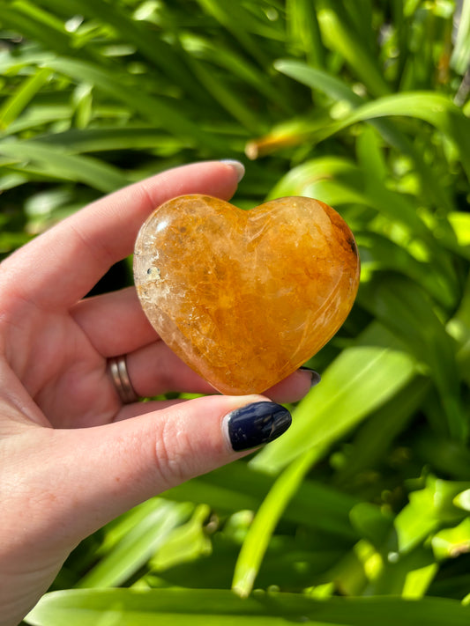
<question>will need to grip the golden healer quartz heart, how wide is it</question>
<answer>59 millimetres.</answer>
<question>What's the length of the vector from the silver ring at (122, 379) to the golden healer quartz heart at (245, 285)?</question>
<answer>70 millimetres.</answer>
